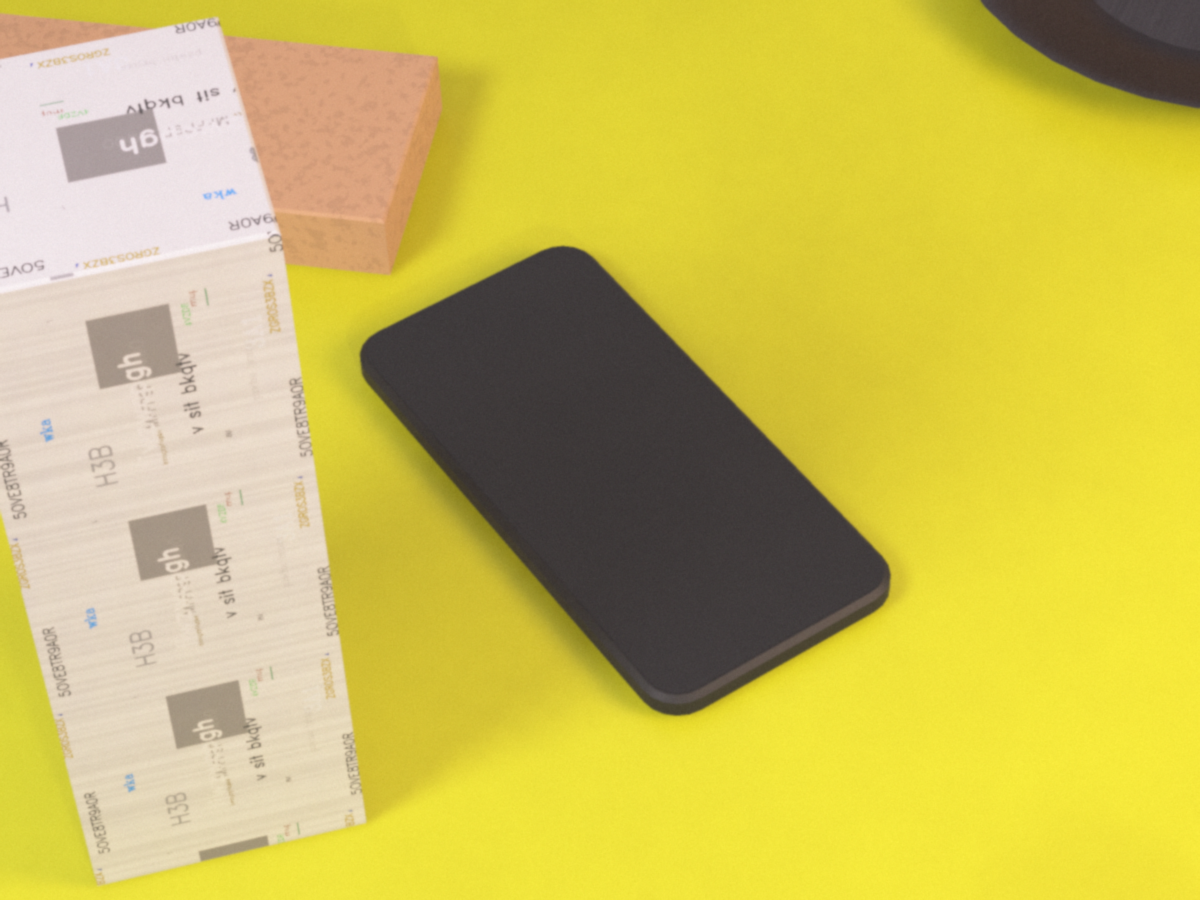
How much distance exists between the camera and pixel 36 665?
2.713ft

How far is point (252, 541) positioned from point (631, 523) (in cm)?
16.0

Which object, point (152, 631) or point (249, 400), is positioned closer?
point (249, 400)

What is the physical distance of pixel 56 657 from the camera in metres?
0.716

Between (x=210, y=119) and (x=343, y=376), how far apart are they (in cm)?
23.2

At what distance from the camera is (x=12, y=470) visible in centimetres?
67.0

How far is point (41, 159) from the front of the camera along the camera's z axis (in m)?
0.657

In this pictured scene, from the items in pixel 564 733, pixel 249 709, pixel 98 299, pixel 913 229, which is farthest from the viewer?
pixel 913 229

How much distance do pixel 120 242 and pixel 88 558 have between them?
3.37 inches

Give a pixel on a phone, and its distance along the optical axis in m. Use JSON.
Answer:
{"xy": [625, 479], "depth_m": 0.852}

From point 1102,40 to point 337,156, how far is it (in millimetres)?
227

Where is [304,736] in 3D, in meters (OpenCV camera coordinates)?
(-0.069, 0.067, 0.760)

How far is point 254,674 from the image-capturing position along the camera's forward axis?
0.738 meters

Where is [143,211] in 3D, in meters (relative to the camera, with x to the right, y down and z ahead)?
(-0.090, -0.047, 0.646)

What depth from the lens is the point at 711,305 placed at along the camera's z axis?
2.966 feet

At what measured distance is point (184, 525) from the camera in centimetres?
69.6

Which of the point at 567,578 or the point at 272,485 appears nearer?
the point at 272,485

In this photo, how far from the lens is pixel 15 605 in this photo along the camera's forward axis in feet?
2.757
